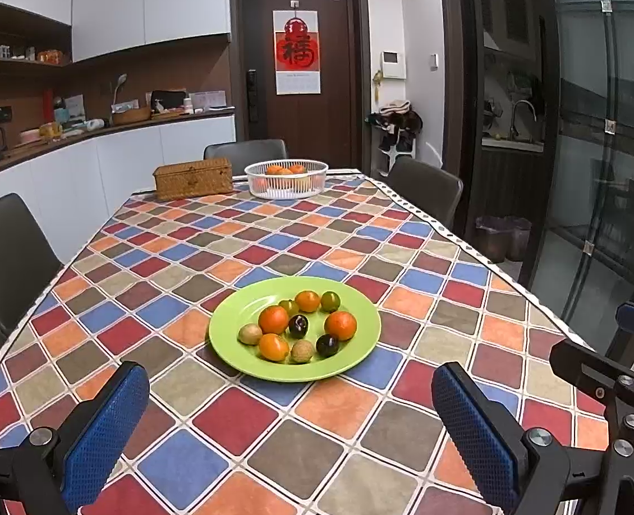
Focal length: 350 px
Prompt: So how far away from us is the desk at (238, 474) in this picture, in inches? Return JSON.
Response: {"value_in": 10.1}

Prompt: For the fruits at (295, 329) and the surface at (365, 26), whose distance to the camera is larger? Return JSON.
Response: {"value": "surface at (365, 26)"}

Prompt: Can you see whether the surface at (393, 78) or the surface at (136, 237) is farther from the camera? Return JSON.
Response: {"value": "surface at (393, 78)"}

Prompt: At which pixel can you see a white basket, and how far away, in inches? Return JSON.
Response: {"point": [287, 185], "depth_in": 39.5}

Prompt: Where in the image can you see a green plate? Return JSON.
Response: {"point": [350, 362]}

